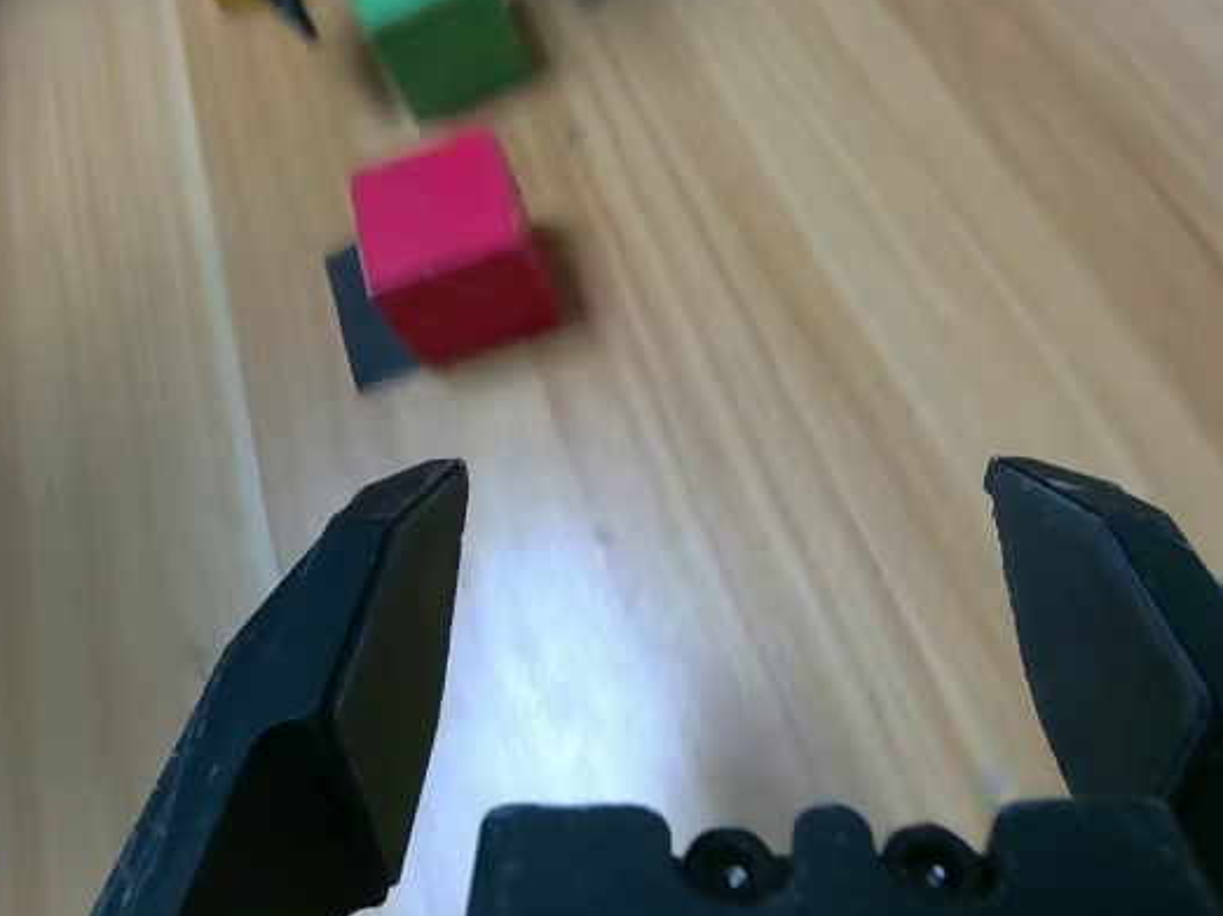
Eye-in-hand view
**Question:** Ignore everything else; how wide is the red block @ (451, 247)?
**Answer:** That'd be about 4.0 cm.

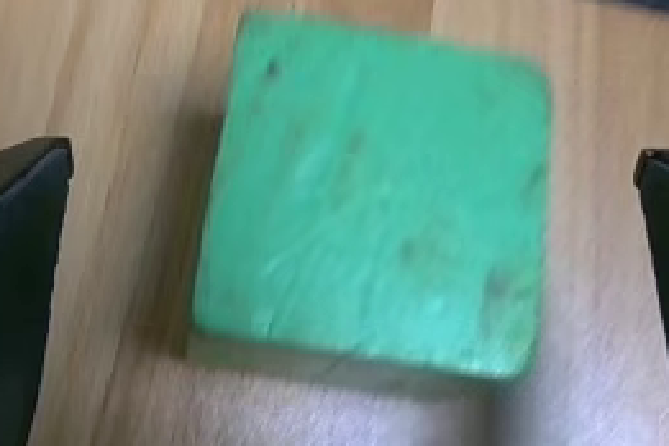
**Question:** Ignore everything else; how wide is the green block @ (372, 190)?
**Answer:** That'd be about 4.2 cm.

